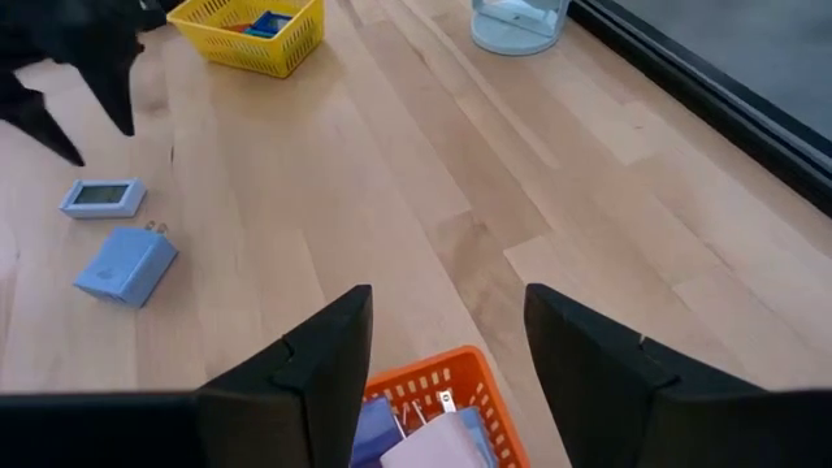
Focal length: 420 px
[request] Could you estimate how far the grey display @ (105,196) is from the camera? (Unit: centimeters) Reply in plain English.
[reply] About 38.3 centimeters.
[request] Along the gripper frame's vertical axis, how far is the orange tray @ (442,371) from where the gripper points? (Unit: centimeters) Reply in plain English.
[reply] Move the gripper 10.1 centimeters down.
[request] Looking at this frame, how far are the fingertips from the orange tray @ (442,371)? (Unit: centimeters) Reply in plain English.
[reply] About 14.2 centimeters from the orange tray @ (442,371).
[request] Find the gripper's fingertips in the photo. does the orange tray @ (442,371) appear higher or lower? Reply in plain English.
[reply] The orange tray @ (442,371) is lower in the photo.
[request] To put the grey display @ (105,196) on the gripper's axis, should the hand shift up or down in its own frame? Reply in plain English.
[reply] Move down.
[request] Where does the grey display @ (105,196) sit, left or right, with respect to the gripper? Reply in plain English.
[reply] Going by the photo, left.
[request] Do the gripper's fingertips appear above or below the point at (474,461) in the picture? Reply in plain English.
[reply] The gripper's fingertips appear above the point at (474,461) in the picture.
